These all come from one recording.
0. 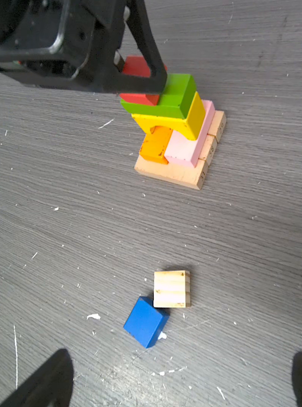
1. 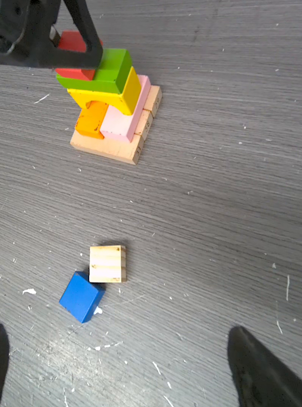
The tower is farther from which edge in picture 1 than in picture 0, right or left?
right
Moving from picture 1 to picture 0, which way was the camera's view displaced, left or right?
left
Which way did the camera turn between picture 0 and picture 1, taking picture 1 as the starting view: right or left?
left
